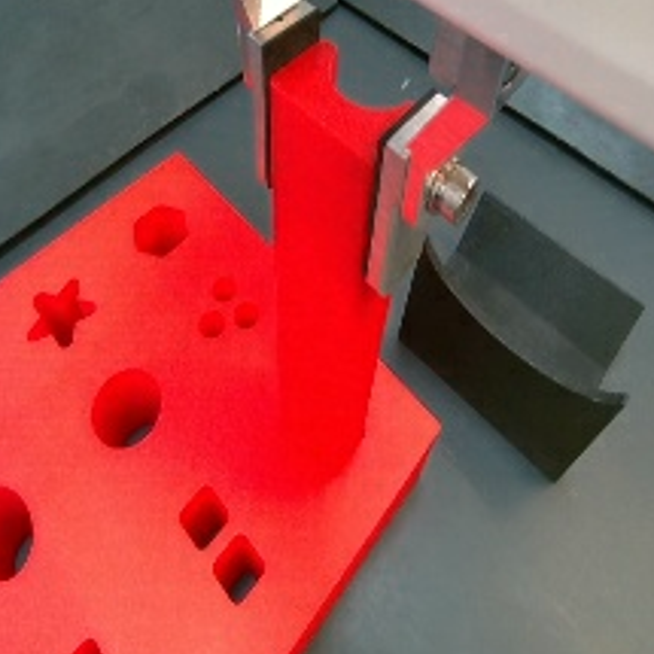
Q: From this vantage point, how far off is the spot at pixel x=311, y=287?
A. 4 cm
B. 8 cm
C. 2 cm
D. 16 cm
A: D
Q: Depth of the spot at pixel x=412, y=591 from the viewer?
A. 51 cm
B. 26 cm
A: B
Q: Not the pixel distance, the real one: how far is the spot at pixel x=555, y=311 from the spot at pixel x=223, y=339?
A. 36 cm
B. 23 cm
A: B
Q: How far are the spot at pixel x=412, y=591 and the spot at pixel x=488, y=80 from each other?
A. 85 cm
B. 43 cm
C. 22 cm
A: C
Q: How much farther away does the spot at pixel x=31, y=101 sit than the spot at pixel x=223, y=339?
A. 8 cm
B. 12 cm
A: A
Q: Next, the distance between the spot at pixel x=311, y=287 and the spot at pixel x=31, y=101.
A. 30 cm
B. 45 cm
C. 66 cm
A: A
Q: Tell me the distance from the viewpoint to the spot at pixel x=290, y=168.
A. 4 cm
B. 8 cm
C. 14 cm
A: C
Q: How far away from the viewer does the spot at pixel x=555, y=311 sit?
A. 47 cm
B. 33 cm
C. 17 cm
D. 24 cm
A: B
